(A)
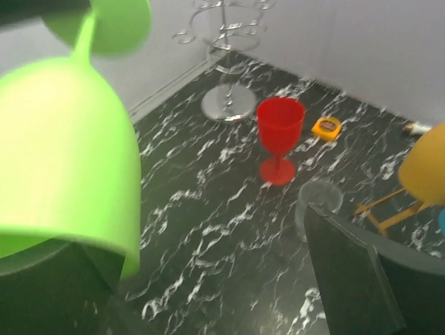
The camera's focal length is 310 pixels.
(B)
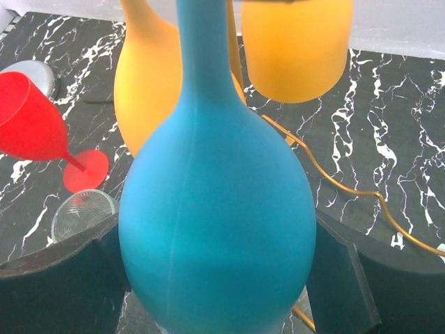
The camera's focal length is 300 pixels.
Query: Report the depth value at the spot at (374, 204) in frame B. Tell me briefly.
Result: I'd estimate 0.362 meters.
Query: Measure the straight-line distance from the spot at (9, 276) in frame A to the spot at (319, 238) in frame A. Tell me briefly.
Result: About 0.101 meters apart.
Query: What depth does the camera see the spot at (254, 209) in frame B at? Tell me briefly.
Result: Its depth is about 0.082 meters.
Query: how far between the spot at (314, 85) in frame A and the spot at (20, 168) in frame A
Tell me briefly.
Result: Around 0.833 meters.
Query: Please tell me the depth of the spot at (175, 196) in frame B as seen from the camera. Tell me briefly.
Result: Estimated at 0.080 meters.
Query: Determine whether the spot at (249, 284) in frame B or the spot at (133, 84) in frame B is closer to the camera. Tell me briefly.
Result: Closer: the spot at (249, 284) in frame B
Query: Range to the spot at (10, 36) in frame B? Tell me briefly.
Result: Somewhere near 0.658 meters.
